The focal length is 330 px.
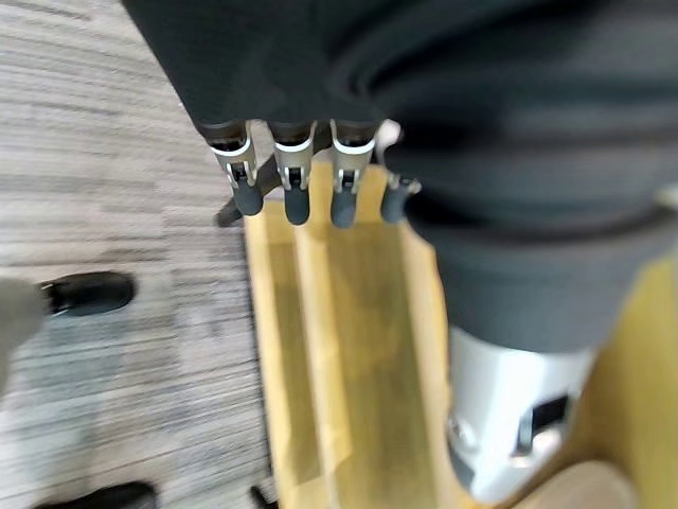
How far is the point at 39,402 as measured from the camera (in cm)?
46.5

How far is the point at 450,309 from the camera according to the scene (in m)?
0.072

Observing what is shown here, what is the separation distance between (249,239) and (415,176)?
0.502 m

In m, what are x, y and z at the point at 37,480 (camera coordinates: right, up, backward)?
(-0.442, -0.295, -0.457)

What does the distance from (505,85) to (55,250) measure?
0.634 metres

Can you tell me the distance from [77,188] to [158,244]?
136 mm

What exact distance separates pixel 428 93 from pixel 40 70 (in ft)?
2.332

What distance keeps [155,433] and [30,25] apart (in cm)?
66.4

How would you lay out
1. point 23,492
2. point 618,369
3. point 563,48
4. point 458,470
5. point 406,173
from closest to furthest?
point 563,48 → point 406,173 → point 458,470 → point 618,369 → point 23,492

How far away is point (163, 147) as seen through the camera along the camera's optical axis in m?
0.564

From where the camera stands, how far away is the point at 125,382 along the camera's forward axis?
518mm

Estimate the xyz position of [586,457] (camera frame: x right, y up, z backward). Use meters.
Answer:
(0.228, -0.176, -0.315)

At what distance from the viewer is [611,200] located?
0.158 feet

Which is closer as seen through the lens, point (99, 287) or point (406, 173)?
point (406, 173)

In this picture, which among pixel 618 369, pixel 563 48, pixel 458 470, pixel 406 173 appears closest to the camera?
pixel 563 48

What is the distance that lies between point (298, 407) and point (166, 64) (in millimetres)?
550

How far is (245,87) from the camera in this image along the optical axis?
2.71 inches

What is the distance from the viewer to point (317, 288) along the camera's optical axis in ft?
1.238

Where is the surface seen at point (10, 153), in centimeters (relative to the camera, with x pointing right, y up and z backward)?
(-48.8, 17.4, -46.6)

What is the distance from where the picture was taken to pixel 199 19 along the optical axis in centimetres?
5.3

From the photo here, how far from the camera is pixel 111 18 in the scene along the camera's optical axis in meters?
0.543

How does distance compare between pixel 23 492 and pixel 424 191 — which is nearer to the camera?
pixel 424 191

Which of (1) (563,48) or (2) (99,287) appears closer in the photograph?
(1) (563,48)
